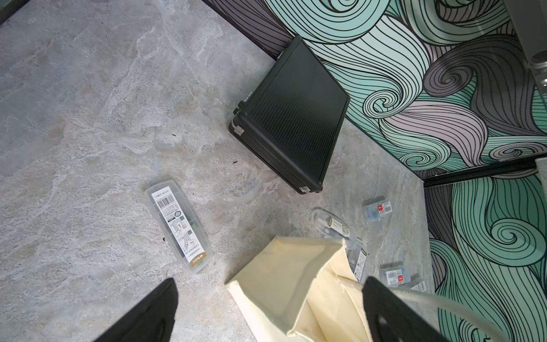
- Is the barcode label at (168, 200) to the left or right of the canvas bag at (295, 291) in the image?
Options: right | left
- left
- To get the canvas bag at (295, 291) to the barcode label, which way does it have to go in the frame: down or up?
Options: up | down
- up
